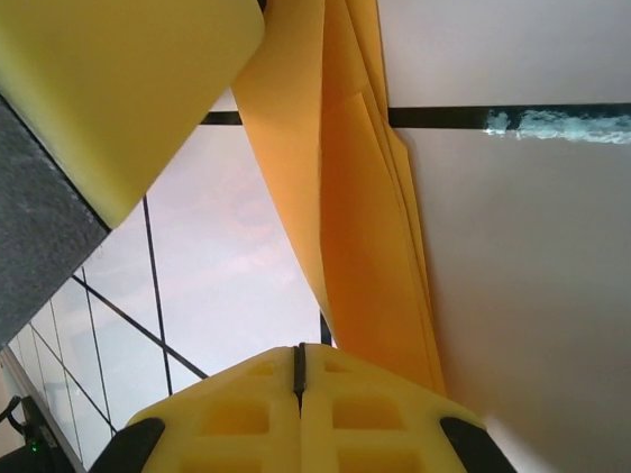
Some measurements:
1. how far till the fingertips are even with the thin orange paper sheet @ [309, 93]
about 1.1 in
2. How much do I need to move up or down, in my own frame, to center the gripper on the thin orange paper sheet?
2.0 in up
